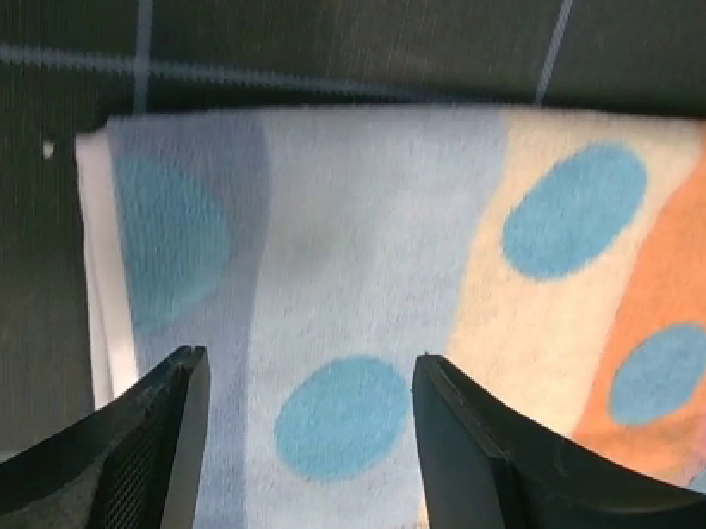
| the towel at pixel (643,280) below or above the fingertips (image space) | above |
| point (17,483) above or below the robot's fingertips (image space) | below |
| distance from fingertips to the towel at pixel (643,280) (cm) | 12.7 |
